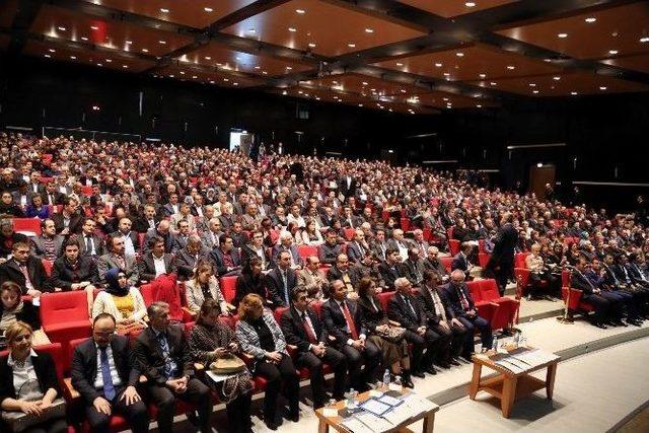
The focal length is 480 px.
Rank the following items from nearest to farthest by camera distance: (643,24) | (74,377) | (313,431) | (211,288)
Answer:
(74,377)
(313,431)
(211,288)
(643,24)

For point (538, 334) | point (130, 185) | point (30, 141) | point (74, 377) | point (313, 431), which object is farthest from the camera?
point (30, 141)

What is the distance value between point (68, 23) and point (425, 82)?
35.7 feet

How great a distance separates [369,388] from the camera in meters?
4.94

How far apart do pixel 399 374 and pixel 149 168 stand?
1024 cm

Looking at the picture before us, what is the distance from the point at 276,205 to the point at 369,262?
149 inches

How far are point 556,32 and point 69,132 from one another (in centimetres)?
1832

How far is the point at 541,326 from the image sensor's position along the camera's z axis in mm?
7578

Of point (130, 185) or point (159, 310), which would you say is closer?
point (159, 310)

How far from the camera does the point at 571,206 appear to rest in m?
17.8

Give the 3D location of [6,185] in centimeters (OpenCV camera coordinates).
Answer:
(-562, -56, 850)

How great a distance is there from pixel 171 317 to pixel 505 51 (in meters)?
9.31

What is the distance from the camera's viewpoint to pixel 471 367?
5738 millimetres

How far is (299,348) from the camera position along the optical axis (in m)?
4.57

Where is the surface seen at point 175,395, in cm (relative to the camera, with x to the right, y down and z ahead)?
(-116, 140, 375)

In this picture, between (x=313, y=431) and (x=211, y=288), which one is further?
(x=211, y=288)

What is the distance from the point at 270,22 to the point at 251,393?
887 cm

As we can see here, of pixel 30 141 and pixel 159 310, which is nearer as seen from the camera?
pixel 159 310

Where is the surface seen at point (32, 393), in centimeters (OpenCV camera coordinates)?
(-194, 118, 320)

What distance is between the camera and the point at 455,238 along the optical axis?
1074cm

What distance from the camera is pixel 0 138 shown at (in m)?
14.7

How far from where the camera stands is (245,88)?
22500 mm

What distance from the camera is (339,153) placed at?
1051 inches
